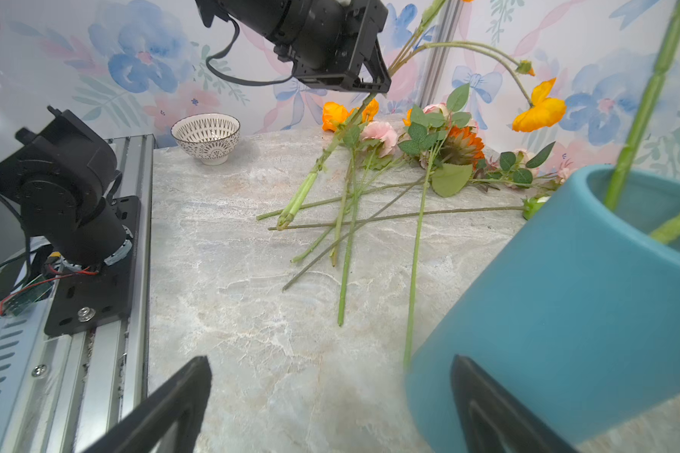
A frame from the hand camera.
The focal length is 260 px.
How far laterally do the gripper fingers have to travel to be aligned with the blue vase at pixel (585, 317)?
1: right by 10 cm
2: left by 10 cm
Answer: 1
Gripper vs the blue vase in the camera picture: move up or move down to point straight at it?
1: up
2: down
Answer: 1
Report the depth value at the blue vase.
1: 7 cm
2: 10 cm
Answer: 2
